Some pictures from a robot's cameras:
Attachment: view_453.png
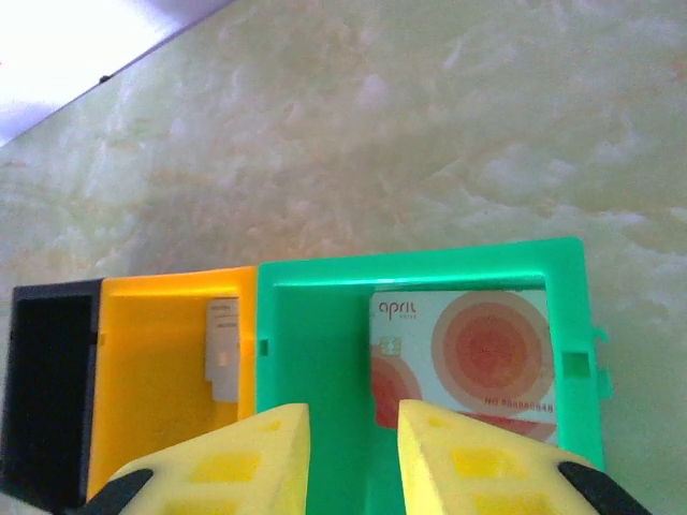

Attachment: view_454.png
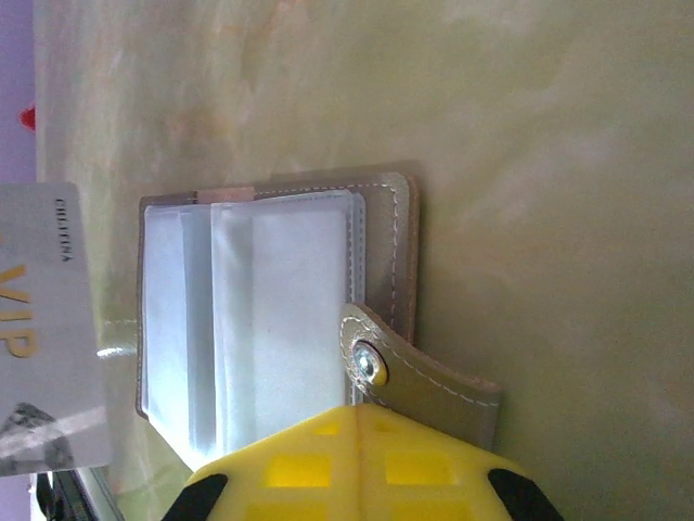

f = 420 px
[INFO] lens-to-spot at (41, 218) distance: 11.9 centimetres.
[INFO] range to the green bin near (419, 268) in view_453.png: 13.9 centimetres.
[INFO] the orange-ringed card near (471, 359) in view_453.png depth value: 18.7 centimetres.
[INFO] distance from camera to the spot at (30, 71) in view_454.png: 50.8 centimetres.
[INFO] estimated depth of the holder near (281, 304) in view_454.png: 11.0 centimetres.
